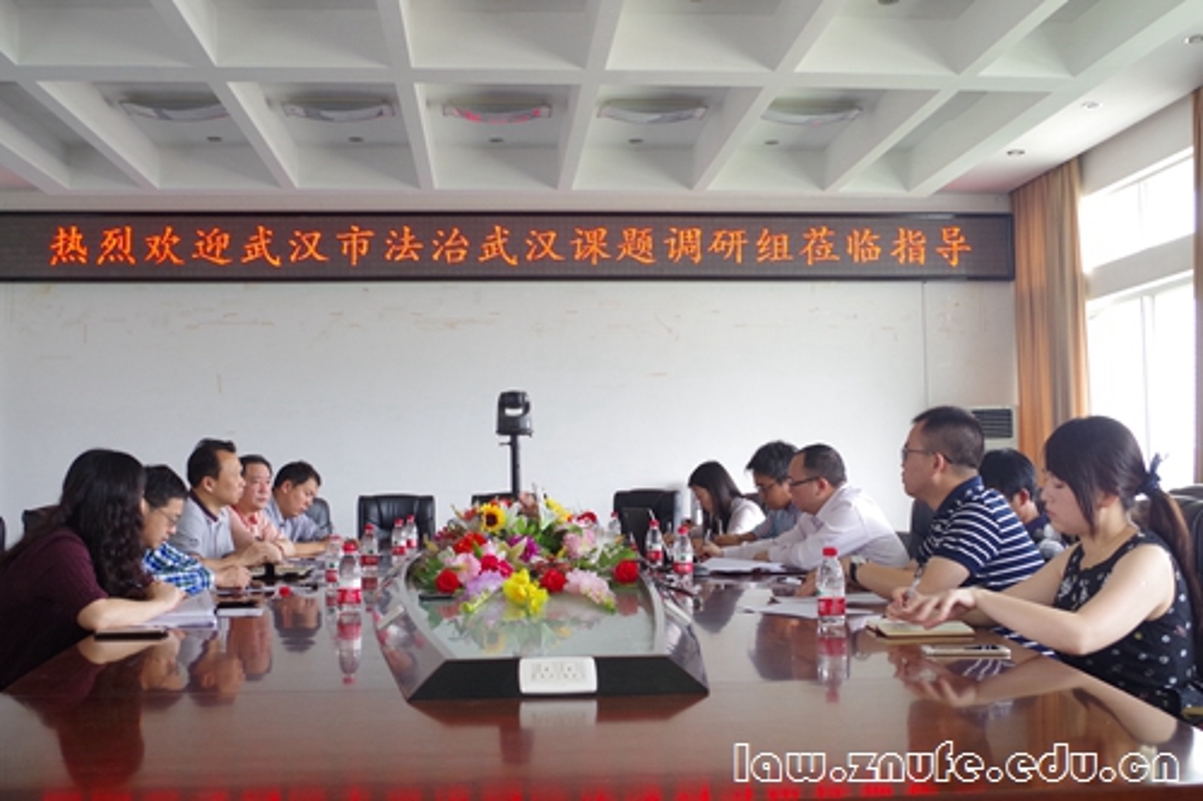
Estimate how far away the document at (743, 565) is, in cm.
438.0
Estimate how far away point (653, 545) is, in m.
4.393
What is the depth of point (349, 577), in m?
2.998
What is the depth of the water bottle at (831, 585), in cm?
282.0
